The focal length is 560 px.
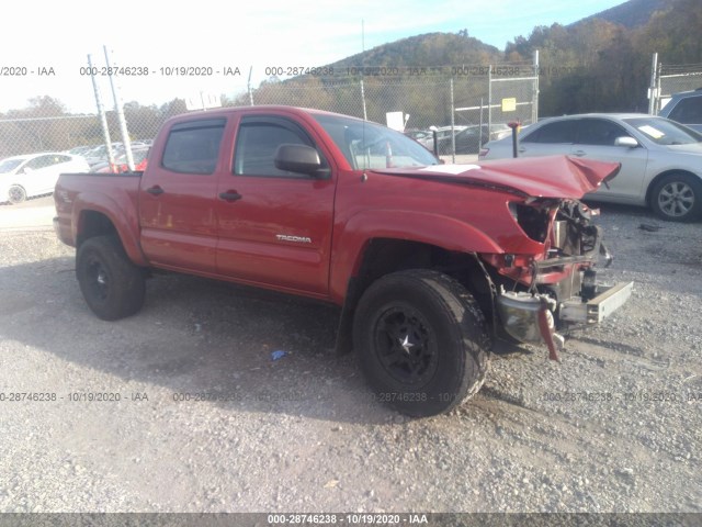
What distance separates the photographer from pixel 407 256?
3.79m

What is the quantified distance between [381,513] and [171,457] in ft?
4.21

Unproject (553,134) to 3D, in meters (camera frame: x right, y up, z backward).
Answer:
(3.27, 2.08, -9.02)

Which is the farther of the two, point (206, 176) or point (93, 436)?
point (206, 176)

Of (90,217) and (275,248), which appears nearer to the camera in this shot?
(275,248)

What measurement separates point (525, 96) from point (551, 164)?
13.9m

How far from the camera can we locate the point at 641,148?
793 centimetres

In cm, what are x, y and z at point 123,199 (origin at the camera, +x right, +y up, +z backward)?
(-207, 58, -508)

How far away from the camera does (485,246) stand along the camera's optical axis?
3051 millimetres

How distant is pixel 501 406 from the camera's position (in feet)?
11.5

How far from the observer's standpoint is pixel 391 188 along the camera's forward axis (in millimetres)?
3449

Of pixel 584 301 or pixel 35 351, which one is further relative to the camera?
pixel 35 351

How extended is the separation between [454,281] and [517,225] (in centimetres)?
51

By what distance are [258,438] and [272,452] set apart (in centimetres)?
18

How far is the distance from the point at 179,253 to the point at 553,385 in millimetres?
3094

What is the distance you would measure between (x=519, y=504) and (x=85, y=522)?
6.81 feet

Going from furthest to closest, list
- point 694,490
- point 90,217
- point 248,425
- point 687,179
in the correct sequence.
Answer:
1. point 687,179
2. point 90,217
3. point 248,425
4. point 694,490

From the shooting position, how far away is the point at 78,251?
18.1 feet

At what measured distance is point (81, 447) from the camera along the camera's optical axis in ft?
11.0

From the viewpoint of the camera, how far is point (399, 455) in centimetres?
307

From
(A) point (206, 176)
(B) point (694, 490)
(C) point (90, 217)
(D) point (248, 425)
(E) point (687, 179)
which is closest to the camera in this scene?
(B) point (694, 490)

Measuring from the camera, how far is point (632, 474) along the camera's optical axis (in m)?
2.79

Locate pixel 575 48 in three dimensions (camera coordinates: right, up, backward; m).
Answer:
(16.54, 15.82, -41.19)
